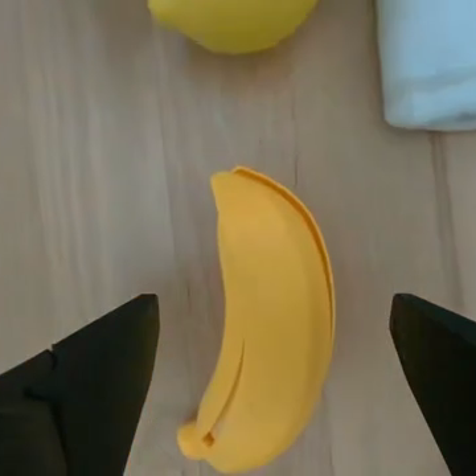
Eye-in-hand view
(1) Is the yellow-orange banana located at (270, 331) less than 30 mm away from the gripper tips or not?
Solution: Yep.
